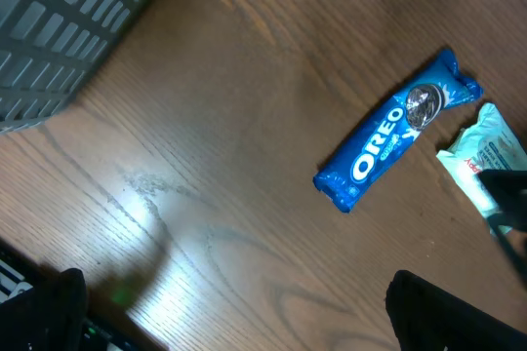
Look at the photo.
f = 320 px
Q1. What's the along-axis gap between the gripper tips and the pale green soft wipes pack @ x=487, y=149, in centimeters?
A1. 25.8 cm

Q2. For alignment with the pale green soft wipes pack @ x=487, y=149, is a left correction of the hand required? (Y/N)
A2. N

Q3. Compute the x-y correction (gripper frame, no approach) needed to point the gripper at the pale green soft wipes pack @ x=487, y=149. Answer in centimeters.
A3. right 28.3 cm, then down 5.6 cm

